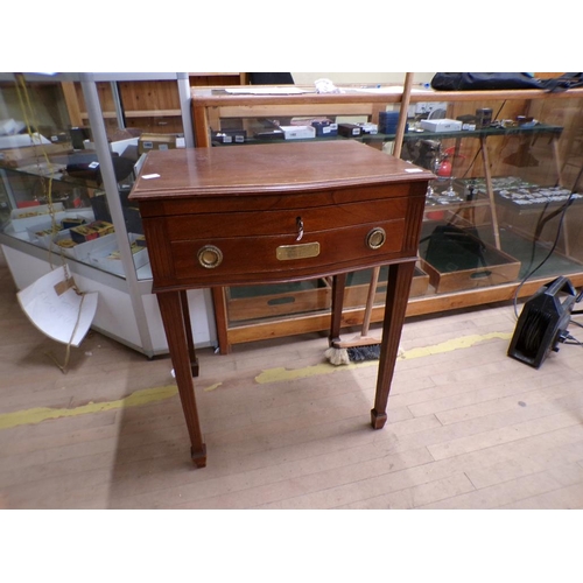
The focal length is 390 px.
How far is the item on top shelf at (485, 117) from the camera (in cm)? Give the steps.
Edges: (484, 107), (484, 128)
Real size ≈ 8.3 cm
Apparent size = 128 - 107 = 21 px
Distance = focal length × real size / apparent size = 390 × 8.3 / 21 = 154.1 cm
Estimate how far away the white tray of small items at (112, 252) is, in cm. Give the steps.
Edges: (89, 262), (145, 243)
Real size ≈ 21.9 cm
Apparent size = √((145 - 89)² + (262 - 243)²) = 59 px
Distance = focal length × real size / apparent size = 390 × 21.9 / 59 = 144.8 cm
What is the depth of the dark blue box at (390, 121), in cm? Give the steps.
Edges: (389, 111), (388, 134)
Real size ≈ 8.4 cm
Apparent size = √((389 - 388)² + (134 - 111)²) = 23 px
Distance = focal length × real size / apparent size = 390 × 8.4 / 23 = 142.4 cm
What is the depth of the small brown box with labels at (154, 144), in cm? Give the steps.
Edges: (137, 145), (176, 138)
Real size ≈ 13.1 cm
Apparent size = √((176 - 137)² + (145 - 138)²) = 40 px
Distance = focal length × real size / apparent size = 390 × 13.1 / 40 = 127.7 cm
